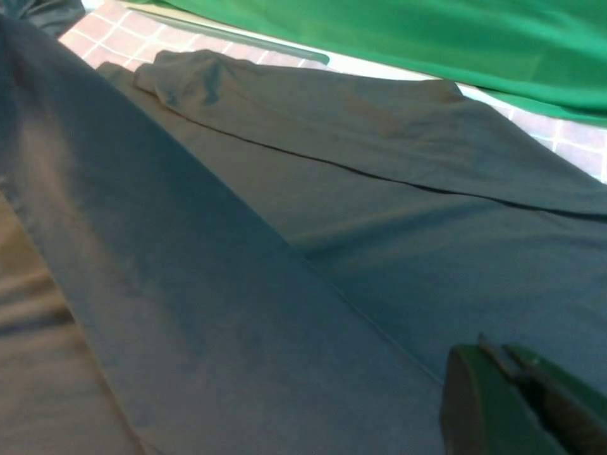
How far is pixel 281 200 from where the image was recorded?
0.538 m

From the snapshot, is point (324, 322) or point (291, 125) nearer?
point (324, 322)

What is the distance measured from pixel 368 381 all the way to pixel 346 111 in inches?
12.53

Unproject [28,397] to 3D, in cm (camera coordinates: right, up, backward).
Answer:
(-19.9, -12.3, -40.6)

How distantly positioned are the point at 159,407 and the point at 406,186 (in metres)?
0.300

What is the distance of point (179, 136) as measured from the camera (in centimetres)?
60.0

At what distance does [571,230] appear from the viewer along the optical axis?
51.1cm

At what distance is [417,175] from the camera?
0.554m

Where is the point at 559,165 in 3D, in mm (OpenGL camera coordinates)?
(243, 59, -559)

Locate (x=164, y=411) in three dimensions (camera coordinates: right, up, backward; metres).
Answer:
(-0.096, -0.128, -0.394)

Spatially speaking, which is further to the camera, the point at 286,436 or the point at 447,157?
the point at 447,157

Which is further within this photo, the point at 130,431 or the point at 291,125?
the point at 291,125

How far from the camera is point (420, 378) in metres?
0.415

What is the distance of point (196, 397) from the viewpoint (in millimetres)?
395

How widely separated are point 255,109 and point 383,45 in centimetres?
18.0

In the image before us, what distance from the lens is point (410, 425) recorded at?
1.271ft

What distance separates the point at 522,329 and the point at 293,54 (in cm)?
43.0

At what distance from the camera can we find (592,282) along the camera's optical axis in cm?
47.6

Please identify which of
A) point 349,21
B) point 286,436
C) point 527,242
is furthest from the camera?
point 349,21

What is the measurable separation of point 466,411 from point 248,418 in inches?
12.53

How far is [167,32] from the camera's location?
2.445 ft

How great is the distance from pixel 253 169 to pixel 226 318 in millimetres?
196

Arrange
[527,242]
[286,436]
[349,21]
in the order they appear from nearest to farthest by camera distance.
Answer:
[286,436]
[527,242]
[349,21]
